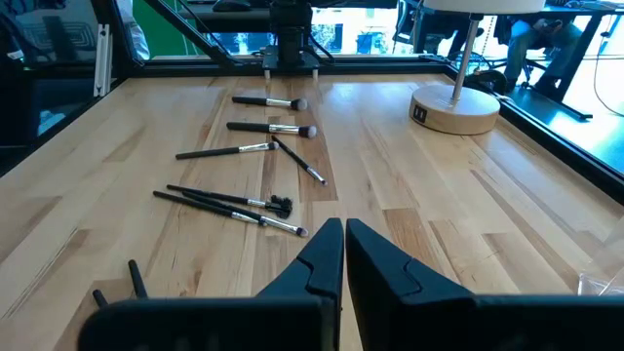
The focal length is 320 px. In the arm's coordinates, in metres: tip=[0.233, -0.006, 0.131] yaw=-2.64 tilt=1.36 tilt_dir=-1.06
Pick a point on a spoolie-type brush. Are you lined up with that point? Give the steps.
Spoolie-type brush: pixel (280, 205)
Going straight down, the gripper lands: below the picture
Offset right in the picture ≈ -0.052 m
Offset up in the picture ≈ 0.187 m
Picture right, in the arm's axes = (cos(yaw), sin(yaw)) = (cos(-2.64), sin(-2.64)) = (-0.877, -0.481)
Picture up, in the arm's axes = (-sin(yaw), cos(yaw)) = (0.481, -0.877)
Move = offset right × picture right + offset up × picture up = -0.052 × (-0.877, -0.481) + 0.187 × (0.481, -0.877) = (0.136, -0.139) m
New position = tip + move = (0.233, -0.006) + (0.136, -0.139) = (0.369, -0.145) m
Length of the move = √(0.136² + (-0.139)²) = 0.194 m
Lined up (within 0.02 m)? 0.194 ≥ 0.02, so no
